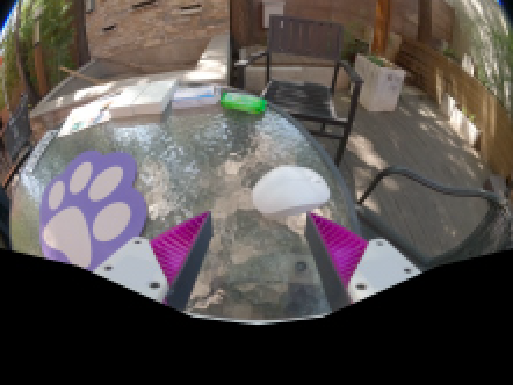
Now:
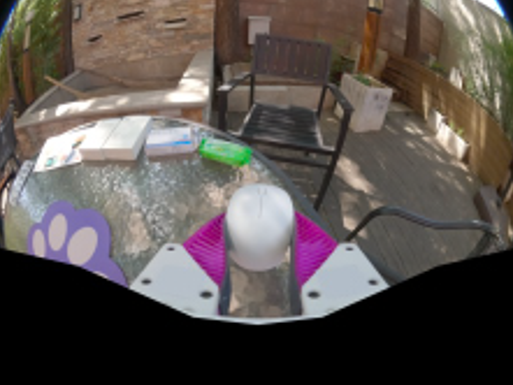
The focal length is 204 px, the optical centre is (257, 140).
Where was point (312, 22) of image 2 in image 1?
[325, 5]
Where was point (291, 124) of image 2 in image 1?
[305, 97]
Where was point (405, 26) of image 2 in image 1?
[416, 11]
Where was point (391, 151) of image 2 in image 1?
[404, 132]
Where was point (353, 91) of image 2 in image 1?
[367, 72]
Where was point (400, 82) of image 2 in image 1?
[414, 66]
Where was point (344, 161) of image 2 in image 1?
[358, 138]
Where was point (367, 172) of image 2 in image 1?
[381, 150]
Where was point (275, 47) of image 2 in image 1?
[288, 27]
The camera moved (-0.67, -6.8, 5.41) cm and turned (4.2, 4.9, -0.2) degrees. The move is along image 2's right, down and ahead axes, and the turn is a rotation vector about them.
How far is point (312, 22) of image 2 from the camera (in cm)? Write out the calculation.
Match in image 1: (325, 5)
Lens distortion: too large to triangulate
Depth ≈ 287.6 cm
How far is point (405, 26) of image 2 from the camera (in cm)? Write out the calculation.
Match in image 1: (416, 11)
Lens distortion: too large to triangulate
Depth ≈ 271.0 cm
